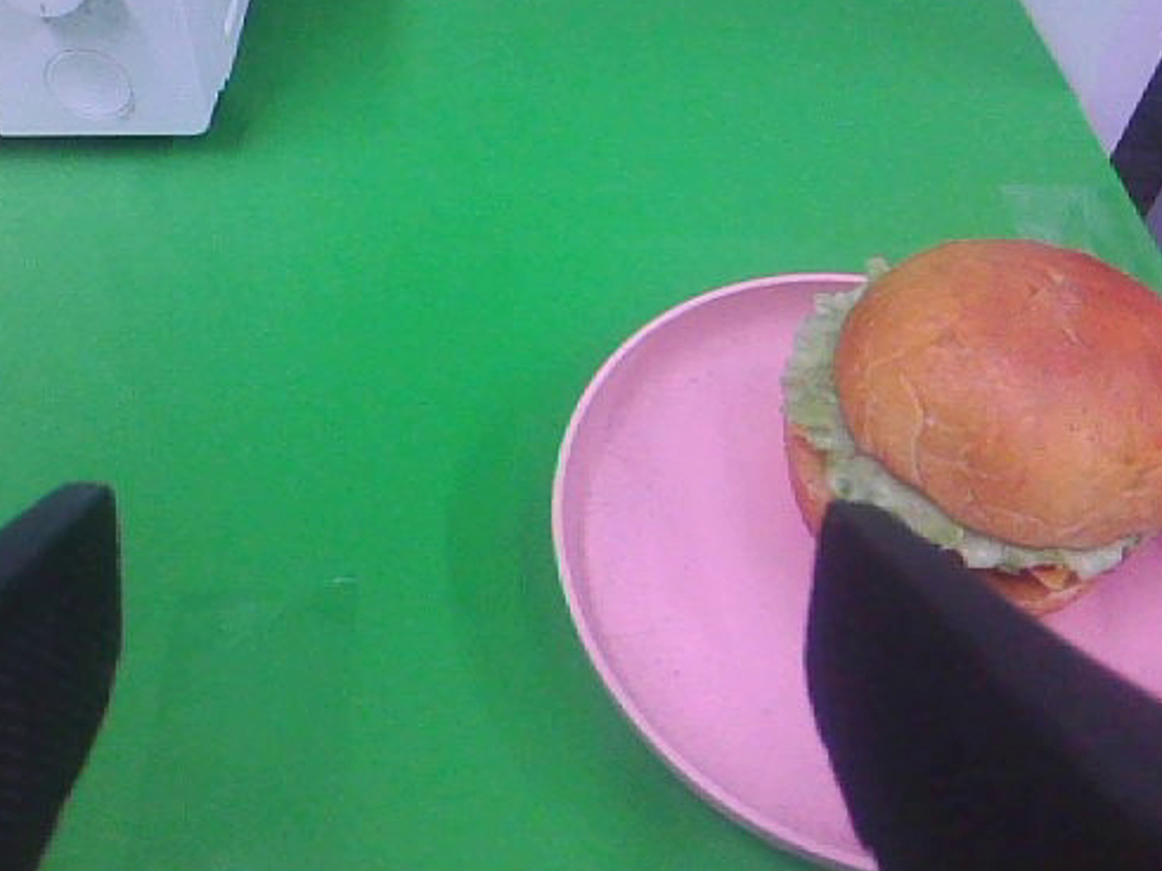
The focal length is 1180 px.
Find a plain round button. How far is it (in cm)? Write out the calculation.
Position in the image: (88, 84)
Endpoints: (48, 84), (131, 84)
Span in pixels = 131 - 48 = 83 px
Real span ~ 3.4 cm
Depth = focal length * real span / span in pixels = 1180 * 3.4 / 83 = 48.3 cm
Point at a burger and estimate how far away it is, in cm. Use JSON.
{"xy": [1004, 394], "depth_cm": 29.5}
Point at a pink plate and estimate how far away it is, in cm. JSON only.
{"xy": [682, 545], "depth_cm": 37.4}
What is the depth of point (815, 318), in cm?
37.5
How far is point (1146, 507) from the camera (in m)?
0.29
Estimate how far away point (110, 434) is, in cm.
43.7
